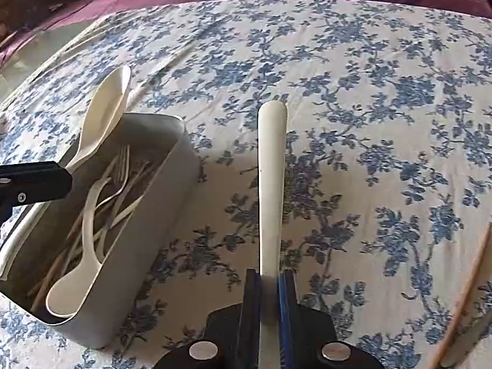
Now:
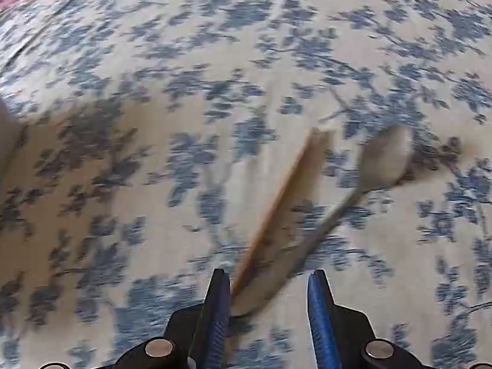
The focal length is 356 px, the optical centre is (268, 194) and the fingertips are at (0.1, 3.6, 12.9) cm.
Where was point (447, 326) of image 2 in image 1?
out of view
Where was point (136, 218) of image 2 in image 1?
[356, 282]
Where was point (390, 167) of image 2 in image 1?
out of view
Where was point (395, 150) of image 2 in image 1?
out of view
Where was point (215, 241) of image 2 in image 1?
[427, 308]
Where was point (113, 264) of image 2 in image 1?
[341, 321]
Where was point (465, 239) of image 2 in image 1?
out of view
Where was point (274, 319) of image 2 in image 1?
out of view
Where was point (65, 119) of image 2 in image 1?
[254, 166]
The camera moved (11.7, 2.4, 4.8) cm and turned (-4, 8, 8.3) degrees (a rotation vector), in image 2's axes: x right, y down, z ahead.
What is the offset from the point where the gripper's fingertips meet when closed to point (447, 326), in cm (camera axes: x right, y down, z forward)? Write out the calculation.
In image 1: out of view, so can't triangulate
Depth ≈ 15.0 cm
Right of the camera ≈ 8.8 cm
Down from the camera ≈ 6.5 cm
From the fingertips = (right, down, depth) - fingertips = (8.8, 6.5, 15.0) - (0.1, 3.6, 12.9) = (8.7, 2.9, 2.1) cm
If I closed now, would that point be between the fingertips? no
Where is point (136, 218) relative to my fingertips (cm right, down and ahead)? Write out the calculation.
In image 1: (356, 282)
Lens distortion: too large to triangulate
Depth ≈ 20.6 cm
Right of the camera ≈ -8.1 cm
Down from the camera ≈ 1.4 cm
From the fingertips = (right, down, depth) - fingertips = (-8.1, 1.4, 20.6) - (0.1, 3.6, 12.9) = (-8.2, -2.2, 7.7) cm
If I closed now, would that point be between the fingertips? no
